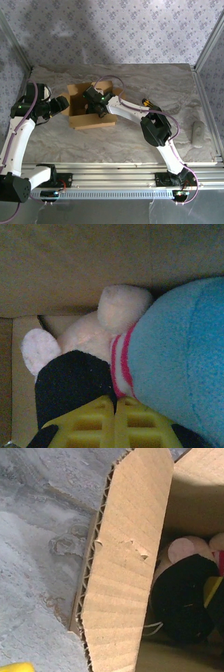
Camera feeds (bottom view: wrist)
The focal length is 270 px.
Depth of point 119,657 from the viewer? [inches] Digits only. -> 4.9
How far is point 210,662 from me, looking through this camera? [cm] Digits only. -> 22.7
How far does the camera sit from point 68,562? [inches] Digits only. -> 11.9
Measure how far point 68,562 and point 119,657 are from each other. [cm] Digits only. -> 19.1
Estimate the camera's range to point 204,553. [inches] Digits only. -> 10.8
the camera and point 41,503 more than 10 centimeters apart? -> Yes.
